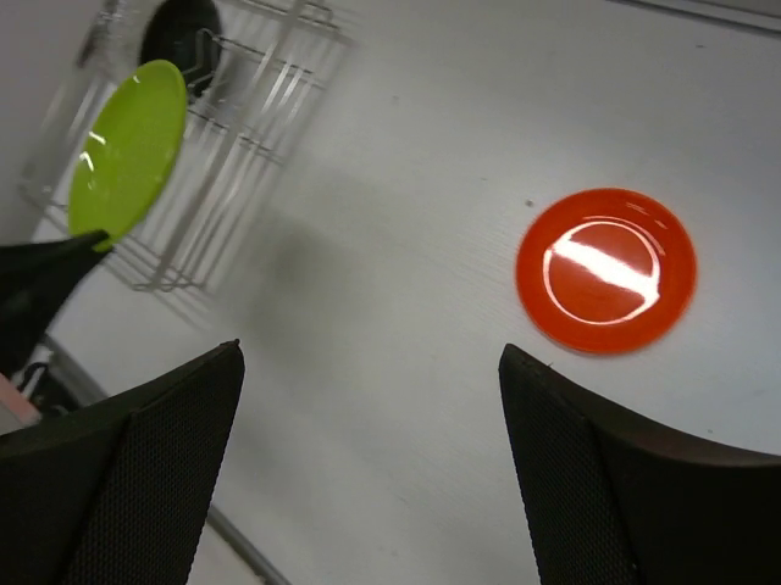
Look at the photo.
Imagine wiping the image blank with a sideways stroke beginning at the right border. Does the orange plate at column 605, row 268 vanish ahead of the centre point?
Yes.
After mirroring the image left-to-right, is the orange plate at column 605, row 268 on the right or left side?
Left.
